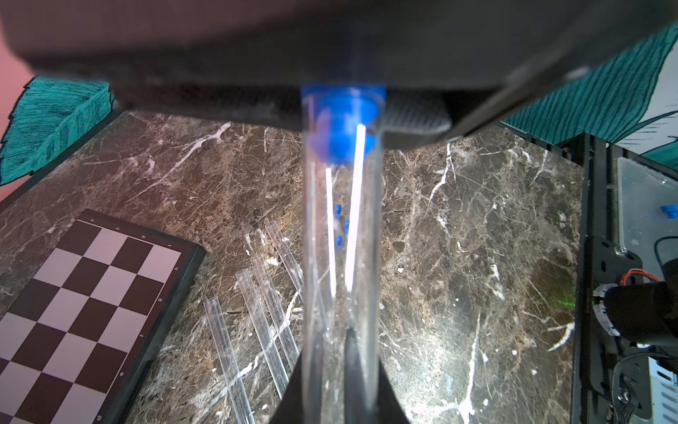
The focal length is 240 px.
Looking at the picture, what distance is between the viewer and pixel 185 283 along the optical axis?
27.2 cm

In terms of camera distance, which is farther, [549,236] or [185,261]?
[549,236]

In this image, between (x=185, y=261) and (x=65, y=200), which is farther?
(x=65, y=200)

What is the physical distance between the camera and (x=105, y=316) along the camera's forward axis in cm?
24.0

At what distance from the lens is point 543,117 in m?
0.470

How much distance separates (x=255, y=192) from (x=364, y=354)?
31.1 centimetres

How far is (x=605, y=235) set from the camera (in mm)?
368

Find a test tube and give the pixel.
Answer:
(341, 257)

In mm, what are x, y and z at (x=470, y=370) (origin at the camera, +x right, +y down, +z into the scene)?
(162, 182, 279)

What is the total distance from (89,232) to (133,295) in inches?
3.61

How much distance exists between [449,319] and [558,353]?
14.0 cm

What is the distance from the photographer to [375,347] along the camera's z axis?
0.205 feet

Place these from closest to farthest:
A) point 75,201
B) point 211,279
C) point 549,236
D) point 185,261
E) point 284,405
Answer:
point 284,405, point 185,261, point 211,279, point 75,201, point 549,236

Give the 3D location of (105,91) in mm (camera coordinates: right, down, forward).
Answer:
(-363, -170, 378)

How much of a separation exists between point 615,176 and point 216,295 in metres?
0.669

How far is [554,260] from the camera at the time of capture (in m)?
0.345

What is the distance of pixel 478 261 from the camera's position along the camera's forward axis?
1.096 ft

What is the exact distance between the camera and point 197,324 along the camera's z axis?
0.889 ft
